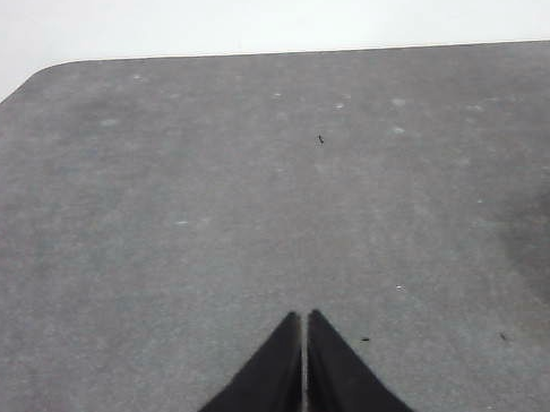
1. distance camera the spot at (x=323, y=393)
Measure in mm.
92 millimetres
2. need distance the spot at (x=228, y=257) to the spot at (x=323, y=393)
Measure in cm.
24.7 centimetres
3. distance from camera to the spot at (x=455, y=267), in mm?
316 millimetres
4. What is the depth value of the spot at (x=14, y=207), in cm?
40.0 centimetres
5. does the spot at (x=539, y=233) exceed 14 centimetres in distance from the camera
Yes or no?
Yes
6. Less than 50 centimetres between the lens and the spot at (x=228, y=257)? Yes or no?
Yes
